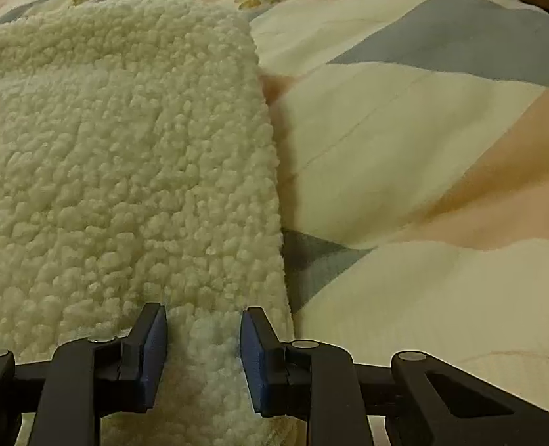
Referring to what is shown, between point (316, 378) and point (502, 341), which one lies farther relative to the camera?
point (502, 341)

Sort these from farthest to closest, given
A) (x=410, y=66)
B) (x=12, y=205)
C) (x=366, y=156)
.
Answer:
(x=410, y=66) > (x=366, y=156) > (x=12, y=205)

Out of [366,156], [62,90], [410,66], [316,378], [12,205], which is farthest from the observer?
[410,66]

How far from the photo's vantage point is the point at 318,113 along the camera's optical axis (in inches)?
10.39

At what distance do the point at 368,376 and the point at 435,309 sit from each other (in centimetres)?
8.5

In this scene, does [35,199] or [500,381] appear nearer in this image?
[500,381]

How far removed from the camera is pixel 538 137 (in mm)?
224

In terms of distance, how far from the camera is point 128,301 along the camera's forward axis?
13.8cm

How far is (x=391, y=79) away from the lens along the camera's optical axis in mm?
269

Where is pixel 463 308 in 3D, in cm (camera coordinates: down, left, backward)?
(2.9, -6.6, -16.1)

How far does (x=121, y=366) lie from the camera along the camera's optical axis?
93mm

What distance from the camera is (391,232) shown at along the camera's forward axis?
21.4 centimetres

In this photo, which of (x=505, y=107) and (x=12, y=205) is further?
(x=505, y=107)

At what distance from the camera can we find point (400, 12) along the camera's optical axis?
1.075 ft

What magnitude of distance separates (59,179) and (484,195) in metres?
0.18

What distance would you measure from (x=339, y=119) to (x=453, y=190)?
74 millimetres

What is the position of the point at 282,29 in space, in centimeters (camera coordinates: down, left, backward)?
(-14.7, -0.9, -35.7)

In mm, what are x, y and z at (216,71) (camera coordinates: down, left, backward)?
(-67, 25, -209)

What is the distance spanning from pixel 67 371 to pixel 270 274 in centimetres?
8.3

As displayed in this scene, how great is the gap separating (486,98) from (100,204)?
0.21m

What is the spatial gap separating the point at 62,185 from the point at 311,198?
0.12m

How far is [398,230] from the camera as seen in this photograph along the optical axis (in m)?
0.21

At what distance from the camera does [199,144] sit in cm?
18.1
